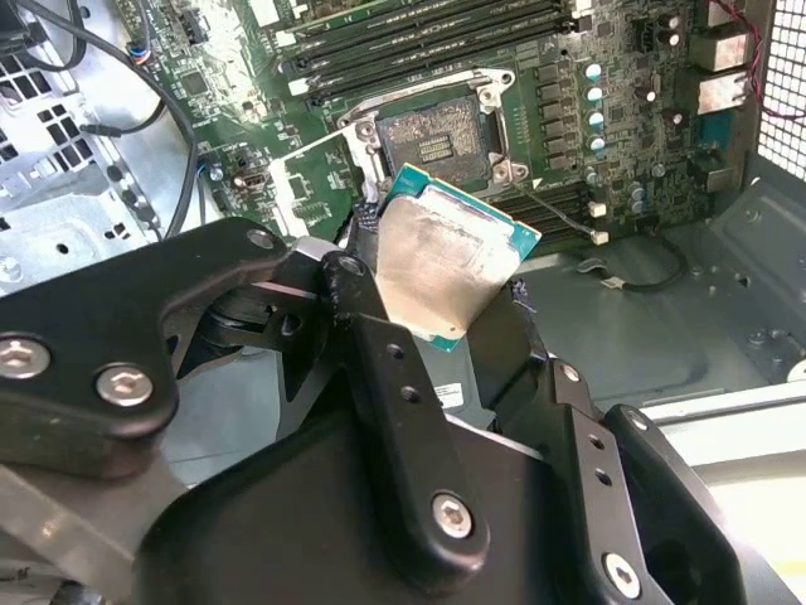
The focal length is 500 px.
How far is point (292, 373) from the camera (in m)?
0.11
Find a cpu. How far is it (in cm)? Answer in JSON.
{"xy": [441, 259], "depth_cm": 14.4}
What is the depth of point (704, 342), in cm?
24.5
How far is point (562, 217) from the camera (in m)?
0.32
